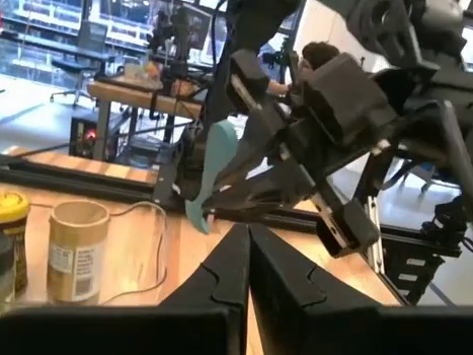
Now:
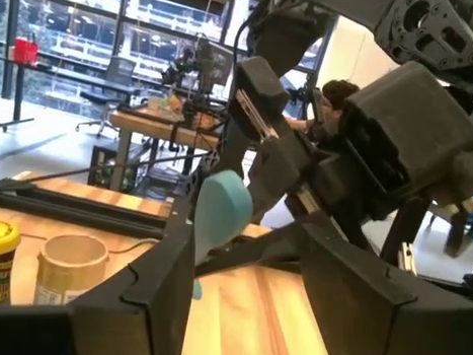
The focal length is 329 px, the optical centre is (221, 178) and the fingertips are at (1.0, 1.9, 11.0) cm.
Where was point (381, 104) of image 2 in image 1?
[324, 82]
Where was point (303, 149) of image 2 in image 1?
[279, 116]
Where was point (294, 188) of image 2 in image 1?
[274, 146]
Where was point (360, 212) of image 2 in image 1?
[321, 159]
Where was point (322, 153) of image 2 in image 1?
[292, 119]
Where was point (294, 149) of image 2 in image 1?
[273, 116]
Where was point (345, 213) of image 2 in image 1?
[310, 161]
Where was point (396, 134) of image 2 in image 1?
[332, 100]
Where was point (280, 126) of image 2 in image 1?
[263, 100]
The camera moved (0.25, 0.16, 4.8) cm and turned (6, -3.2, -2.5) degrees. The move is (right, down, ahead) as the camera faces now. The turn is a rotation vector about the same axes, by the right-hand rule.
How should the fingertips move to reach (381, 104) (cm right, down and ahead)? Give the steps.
Same point in image 1: (324, 82)
Lens distortion: small
Without the rotation = (324, 82) rotated by (-6, 3.2, 2.5) degrees = (345, 122)
Parallax in x = 345 − 381 = -36 px
Pixels from centre = 345 − 221 = 124 px
Depth = (focal length × move right − pixels from centre × move ahead) ÷ parallax = (329 × 0.25 − 124 × 4.8) ÷ (-36) = (82.25 − 595.2) ÷ (-36) = -512.95 ÷ (-36) = 14.2 cm
Right of the camera = (x − centre x) × depth ÷ focal length = (381 − 221) × 14.2 ÷ 329 = 6.9 cm
Down from the camera = (y − centre y) × depth ÷ focal length = (104 − 178) × 14.2 ÷ 329 = -3.2 cm
From the fingertips = (right, down, depth) − fingertips = (6.9, -3.2, 14.2) − (1.0, 1.9, 11.0) = (5.9, -5.1, 3.2) cm
Between the fingers? no
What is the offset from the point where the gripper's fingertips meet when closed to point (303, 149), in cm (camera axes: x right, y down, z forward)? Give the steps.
Same point in image 1: (279, 116)
Lens distortion: small
Without the rotation = (279, 116) rotated by (-6, 3.2, 2.5) degrees = (299, 154)
Parallax in y = 154 − 149 = 5 px, too small to triangulate
Depth by eye ≈ 18.6 cm
Right of the camera = (x − centre x) × depth ÷ focal length = (303 − 221) × 18.6 ÷ 329 = 4.6 cm
Down from the camera = (y − centre y) × depth ÷ focal length = (149 − 178) × 18.6 ÷ 329 = -1.6 cm
From the fingertips = (right, down, depth) − fingertips = (4.6, -1.6, 18.6) − (1.0, 1.9, 11.0) = (3.6, -3.5, 7.6) cm
Between the fingers? no
